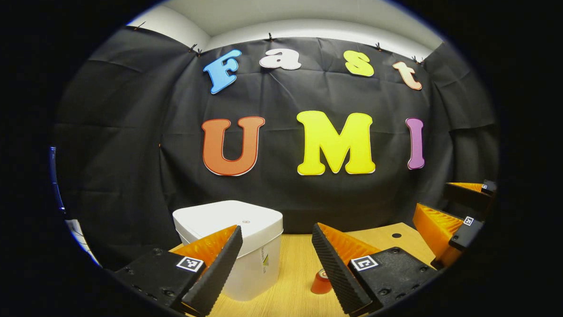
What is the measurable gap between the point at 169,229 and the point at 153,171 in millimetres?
316

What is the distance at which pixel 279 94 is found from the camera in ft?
1.48

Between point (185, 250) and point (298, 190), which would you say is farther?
point (298, 190)

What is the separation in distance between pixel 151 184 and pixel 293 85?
71.3cm

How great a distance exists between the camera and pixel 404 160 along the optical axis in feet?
1.32

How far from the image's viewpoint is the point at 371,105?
1.384 ft

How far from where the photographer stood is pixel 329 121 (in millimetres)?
441

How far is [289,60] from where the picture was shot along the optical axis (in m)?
0.44

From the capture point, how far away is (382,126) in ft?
1.37

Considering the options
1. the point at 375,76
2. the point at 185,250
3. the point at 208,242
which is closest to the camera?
the point at 185,250

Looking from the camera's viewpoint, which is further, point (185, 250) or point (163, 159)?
point (163, 159)

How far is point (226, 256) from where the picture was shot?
0.277ft

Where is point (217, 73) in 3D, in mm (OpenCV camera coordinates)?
(-246, -377, 461)

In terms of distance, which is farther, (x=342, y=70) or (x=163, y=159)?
(x=163, y=159)

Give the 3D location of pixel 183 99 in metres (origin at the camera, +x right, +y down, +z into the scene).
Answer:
(-0.391, -0.271, 0.470)

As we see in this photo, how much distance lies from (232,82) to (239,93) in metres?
0.07

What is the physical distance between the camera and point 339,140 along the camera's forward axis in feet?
1.45

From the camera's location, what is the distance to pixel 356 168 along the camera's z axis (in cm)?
44.1

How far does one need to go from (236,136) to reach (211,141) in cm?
9.4

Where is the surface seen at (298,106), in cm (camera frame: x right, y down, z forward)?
(5.2, -18.4, 44.3)

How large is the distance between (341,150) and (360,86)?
0.27 metres

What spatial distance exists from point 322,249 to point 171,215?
2.344 ft

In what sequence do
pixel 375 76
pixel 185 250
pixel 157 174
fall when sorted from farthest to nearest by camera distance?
pixel 157 174 > pixel 375 76 > pixel 185 250
